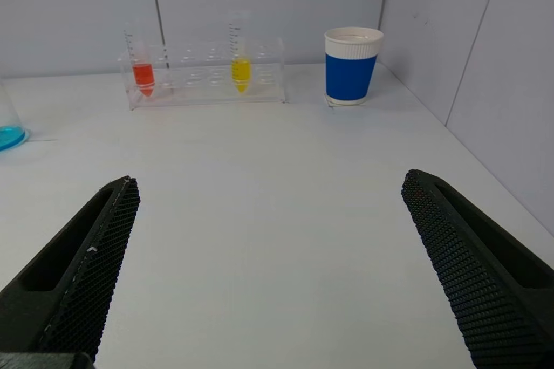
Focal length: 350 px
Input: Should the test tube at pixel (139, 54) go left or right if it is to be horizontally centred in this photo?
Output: right
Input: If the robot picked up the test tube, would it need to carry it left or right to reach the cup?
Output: right
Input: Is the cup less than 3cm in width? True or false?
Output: False.
